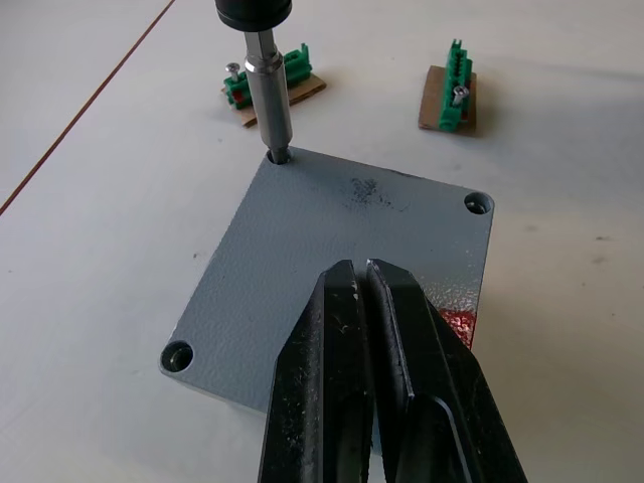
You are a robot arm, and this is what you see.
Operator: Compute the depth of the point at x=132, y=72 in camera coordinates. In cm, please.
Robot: Roughly 23.1 cm.
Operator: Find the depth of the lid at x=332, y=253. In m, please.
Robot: Roughly 0.109 m.
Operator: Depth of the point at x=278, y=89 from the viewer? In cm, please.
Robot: It's 10.1 cm away.
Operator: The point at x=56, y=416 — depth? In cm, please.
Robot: 13.9 cm.
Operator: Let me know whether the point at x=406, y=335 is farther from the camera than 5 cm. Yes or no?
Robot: yes
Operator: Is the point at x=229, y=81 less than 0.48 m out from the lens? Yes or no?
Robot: yes
